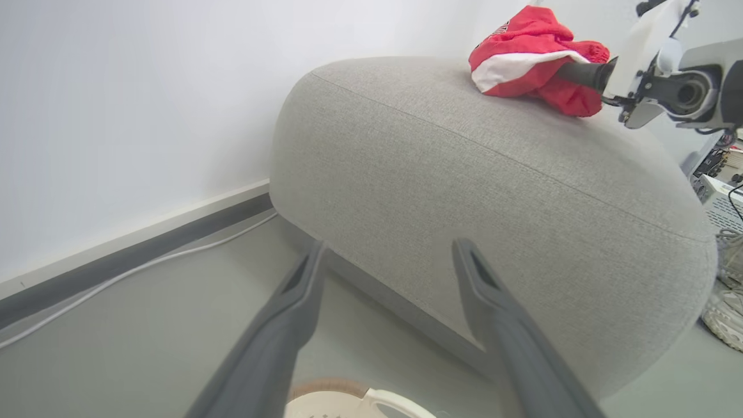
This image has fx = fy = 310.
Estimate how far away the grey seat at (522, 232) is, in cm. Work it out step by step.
Physical size ≈ 51.8 cm
Edges: (274, 146), (706, 296)
Apparent size = √((706 - 274)² + (296 - 146)²) = 457 px
Distance from the camera = focal length · physical size / apparent size = 310 · 51.8 / 457 = 35.1 cm
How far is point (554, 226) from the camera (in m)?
0.29
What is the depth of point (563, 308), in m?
0.30
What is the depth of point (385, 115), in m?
0.35
